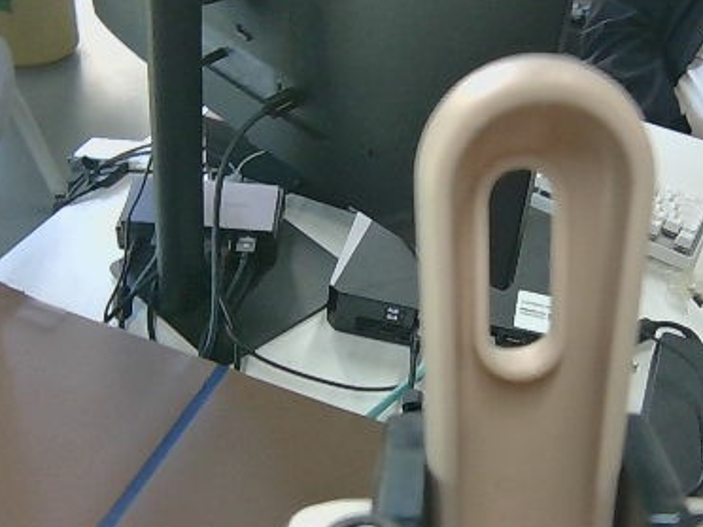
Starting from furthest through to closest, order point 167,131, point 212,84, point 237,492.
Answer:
1. point 212,84
2. point 167,131
3. point 237,492

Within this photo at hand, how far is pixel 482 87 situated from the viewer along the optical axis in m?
0.114

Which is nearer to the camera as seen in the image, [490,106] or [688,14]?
[490,106]

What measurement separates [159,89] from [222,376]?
22.7cm

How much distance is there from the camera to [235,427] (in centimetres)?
67.1

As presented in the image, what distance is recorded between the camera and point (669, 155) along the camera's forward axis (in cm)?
113.5

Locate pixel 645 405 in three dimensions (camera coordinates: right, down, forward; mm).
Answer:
(254, 123, 735)

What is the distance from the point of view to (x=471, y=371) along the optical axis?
0.450ft

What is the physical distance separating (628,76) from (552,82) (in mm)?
1457

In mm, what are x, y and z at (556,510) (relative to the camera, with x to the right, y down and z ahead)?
(34, 42, 144)

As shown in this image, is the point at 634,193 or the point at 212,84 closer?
the point at 634,193

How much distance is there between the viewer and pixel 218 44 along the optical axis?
2.504 feet

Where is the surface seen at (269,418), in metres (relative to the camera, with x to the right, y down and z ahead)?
(-0.062, 0.119, 0.681)

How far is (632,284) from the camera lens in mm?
125

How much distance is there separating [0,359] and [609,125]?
2.214 ft

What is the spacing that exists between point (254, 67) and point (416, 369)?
297 millimetres

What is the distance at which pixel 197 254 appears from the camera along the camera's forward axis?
760 mm

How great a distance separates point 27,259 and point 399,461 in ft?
2.555

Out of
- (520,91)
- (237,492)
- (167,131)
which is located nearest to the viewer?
(520,91)

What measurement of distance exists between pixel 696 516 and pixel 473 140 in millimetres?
57

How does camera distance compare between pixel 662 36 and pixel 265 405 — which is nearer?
pixel 265 405

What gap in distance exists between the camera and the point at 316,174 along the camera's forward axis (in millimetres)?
753

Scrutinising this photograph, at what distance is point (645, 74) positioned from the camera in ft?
4.801
